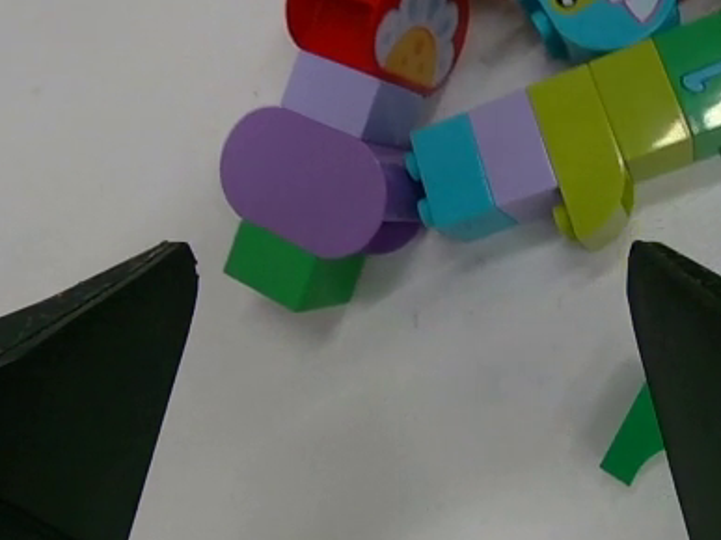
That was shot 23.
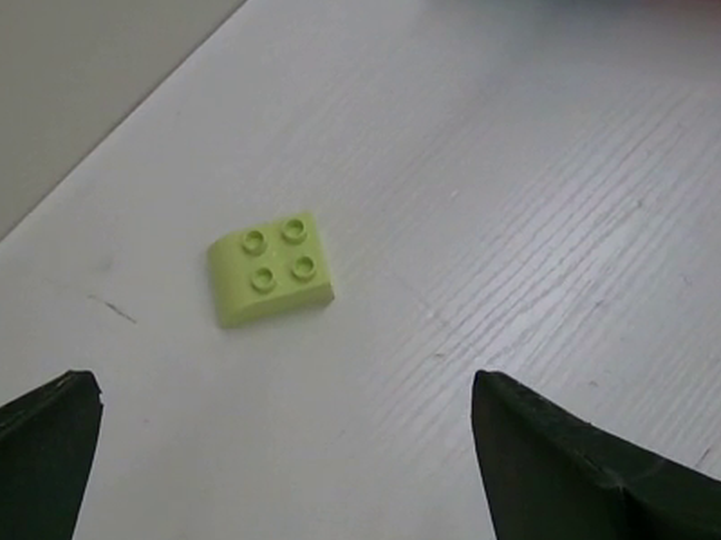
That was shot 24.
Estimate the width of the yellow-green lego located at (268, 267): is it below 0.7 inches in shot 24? No.
